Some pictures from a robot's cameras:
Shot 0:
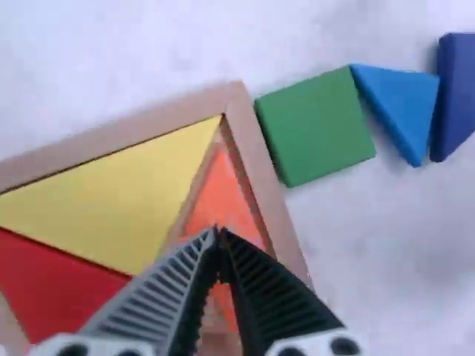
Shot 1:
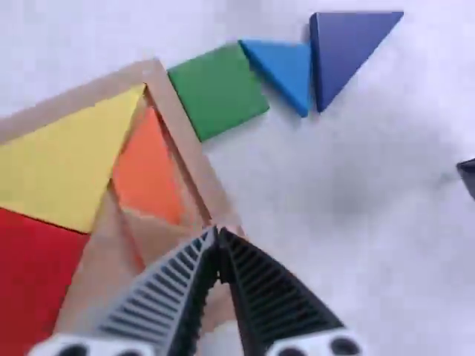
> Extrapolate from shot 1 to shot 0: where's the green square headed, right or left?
right
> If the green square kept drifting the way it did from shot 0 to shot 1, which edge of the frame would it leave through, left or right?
left
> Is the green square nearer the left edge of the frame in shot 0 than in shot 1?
no
